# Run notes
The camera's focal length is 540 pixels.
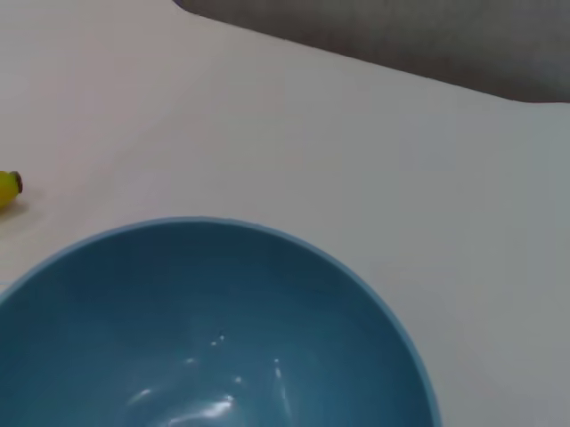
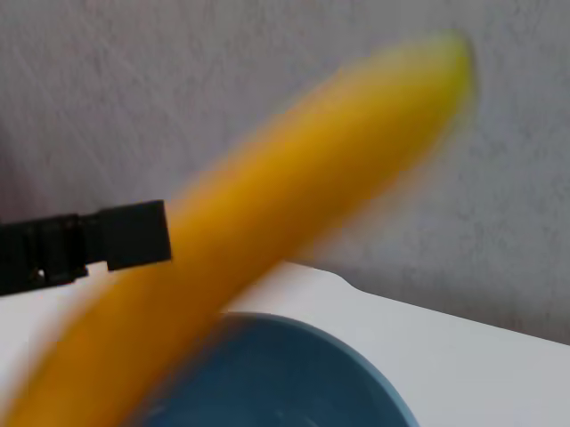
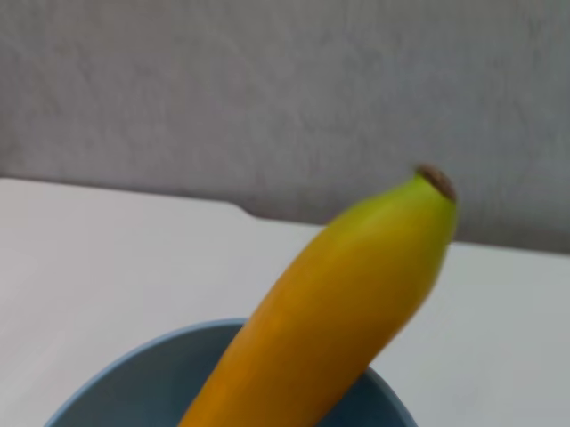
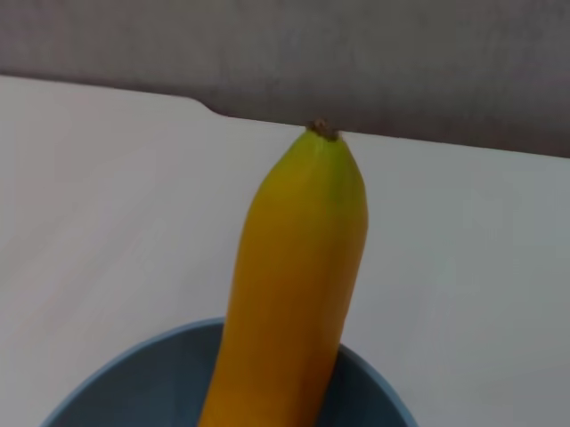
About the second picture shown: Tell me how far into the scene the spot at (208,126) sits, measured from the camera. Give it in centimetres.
Around 68.7 centimeters
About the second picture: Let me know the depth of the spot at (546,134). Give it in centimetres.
Around 47.2 centimeters
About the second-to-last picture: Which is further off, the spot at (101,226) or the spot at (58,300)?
The spot at (101,226)
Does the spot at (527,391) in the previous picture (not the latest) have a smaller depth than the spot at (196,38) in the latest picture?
Yes
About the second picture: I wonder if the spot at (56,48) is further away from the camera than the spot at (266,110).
Yes
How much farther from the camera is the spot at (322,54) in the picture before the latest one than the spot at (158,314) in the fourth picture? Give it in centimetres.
13.0 centimeters
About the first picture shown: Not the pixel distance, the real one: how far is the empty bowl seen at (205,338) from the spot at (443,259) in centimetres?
Around 14.8 centimeters
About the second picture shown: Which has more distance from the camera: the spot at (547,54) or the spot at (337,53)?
The spot at (337,53)
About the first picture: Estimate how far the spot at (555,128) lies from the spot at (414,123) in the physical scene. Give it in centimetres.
Around 11.5 centimeters
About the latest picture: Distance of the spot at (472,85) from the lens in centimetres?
Around 44.5 centimeters
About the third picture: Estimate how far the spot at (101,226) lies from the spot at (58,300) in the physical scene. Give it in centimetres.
Around 13.3 centimeters
